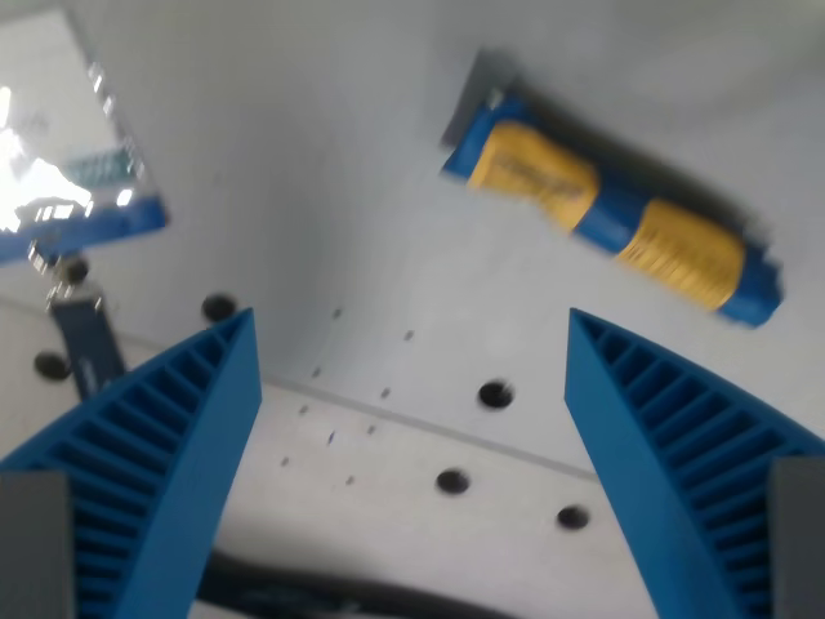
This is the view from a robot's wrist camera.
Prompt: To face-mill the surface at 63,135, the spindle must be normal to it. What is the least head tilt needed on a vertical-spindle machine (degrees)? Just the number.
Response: 1

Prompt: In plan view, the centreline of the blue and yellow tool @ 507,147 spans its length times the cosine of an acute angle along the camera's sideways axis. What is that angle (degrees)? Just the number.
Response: 27

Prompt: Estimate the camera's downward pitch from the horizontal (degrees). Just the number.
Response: 61

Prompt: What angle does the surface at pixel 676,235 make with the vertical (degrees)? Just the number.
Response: 62

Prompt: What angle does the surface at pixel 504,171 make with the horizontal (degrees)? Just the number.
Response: 18

